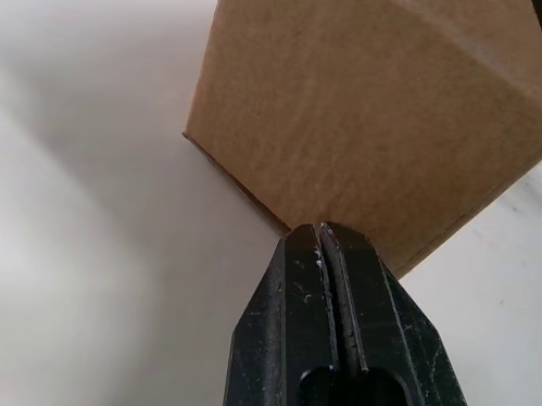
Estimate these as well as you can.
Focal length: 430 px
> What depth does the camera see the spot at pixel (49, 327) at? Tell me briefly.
That's 8.1 centimetres.
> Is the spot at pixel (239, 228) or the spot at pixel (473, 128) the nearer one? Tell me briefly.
Looks like the spot at pixel (473, 128).
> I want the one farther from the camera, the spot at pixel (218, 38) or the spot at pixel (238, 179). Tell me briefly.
The farther one is the spot at pixel (238, 179).
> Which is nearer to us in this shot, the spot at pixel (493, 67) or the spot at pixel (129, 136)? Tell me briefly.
I'd say the spot at pixel (493, 67).
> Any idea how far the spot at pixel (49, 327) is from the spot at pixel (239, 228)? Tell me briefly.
The distance is about 4.7 centimetres.
